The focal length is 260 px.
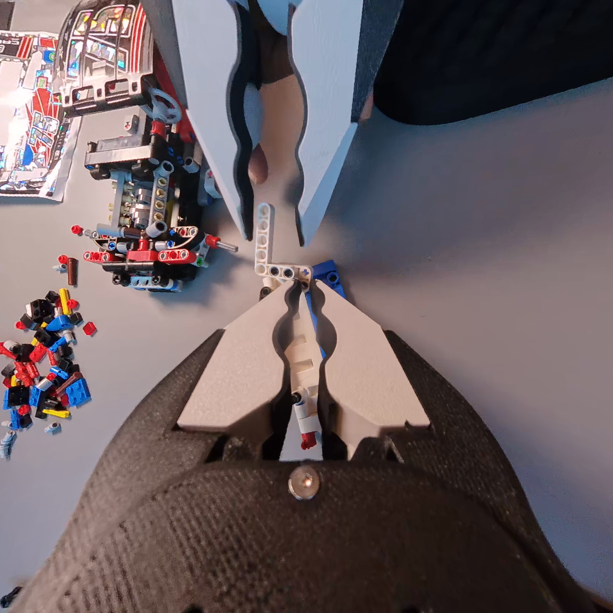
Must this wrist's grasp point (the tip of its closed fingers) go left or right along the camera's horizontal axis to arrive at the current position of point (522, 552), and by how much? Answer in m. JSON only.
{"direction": "right", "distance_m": 0.037}

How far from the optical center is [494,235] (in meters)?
0.153

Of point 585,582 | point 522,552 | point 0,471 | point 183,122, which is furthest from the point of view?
point 0,471

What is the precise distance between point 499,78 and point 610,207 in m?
0.095

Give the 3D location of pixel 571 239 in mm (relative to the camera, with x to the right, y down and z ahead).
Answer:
(148, -38, 144)

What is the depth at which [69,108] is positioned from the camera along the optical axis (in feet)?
0.502

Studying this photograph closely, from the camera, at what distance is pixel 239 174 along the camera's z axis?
12.8 centimetres

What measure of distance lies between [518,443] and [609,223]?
130mm

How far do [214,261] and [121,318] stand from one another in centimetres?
9.1

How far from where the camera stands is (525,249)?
14.9cm

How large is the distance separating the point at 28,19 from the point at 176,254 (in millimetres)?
350

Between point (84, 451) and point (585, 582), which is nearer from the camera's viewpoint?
point (585, 582)

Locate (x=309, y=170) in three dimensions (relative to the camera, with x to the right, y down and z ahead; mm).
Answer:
(1, -62, 118)

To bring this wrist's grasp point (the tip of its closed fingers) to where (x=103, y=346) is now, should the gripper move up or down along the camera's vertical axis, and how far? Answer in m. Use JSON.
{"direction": "down", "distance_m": 0.047}

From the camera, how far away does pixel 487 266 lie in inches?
5.99

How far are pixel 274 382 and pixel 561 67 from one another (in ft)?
0.750

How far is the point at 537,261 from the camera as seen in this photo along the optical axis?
0.147 meters

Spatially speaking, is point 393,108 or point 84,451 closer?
point 393,108

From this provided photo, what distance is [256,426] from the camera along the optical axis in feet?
0.220

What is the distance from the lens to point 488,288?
0.151 m

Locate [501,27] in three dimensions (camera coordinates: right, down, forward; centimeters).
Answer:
(11.1, -15.9, 14.7)

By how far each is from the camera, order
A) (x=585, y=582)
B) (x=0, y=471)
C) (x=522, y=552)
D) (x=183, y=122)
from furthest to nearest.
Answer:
1. (x=0, y=471)
2. (x=183, y=122)
3. (x=585, y=582)
4. (x=522, y=552)

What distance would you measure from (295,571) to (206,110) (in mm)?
151

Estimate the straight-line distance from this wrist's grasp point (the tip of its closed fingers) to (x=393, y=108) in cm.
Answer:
13.2

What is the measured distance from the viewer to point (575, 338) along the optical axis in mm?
138

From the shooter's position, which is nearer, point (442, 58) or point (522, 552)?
point (522, 552)

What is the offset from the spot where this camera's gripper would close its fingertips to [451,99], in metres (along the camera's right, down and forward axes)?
(0.088, -0.111, 0.004)
